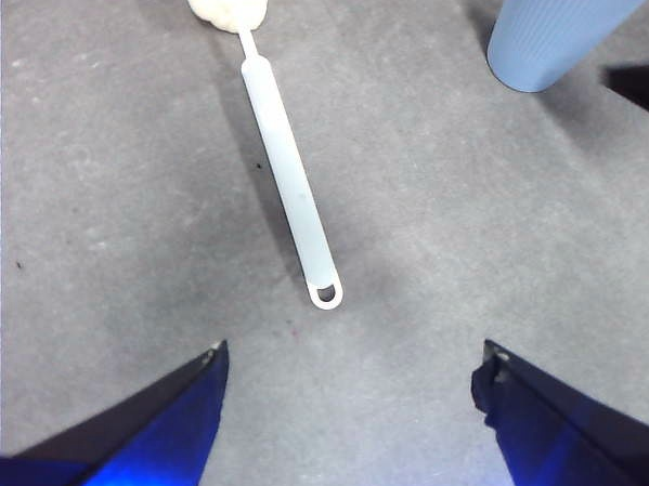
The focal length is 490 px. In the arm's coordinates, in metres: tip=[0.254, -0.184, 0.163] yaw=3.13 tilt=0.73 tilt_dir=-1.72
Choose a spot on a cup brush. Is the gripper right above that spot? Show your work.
Cup brush: pixel (287, 171)
Going straight down, the gripper lands at: (324, 405)
Offset right in the picture ~ -0.026 m
Offset up in the picture ~ 0.134 m
Picture right, in the arm's axes = (cos(yaw), sin(yaw)) = (cos(3.13), sin(3.13)) = (-1.000, 0.012)
Picture up, in the arm's axes = (-sin(yaw), cos(yaw)) = (-0.012, -1.000)
Move = offset right * picture right + offset up * picture up = -0.026 * (-1.000, 0.012) + 0.134 * (-0.012, -1.000) = (0.024, -0.134) m
Goal = tip + move = (0.254, -0.184) + (0.024, -0.134) = (0.278, -0.318) m
Length of the move = sqrt(0.024**2 + (-0.134)**2) = 0.136 m
Lined up (within 0.02 m)? 0.136 >= 0.02, so no
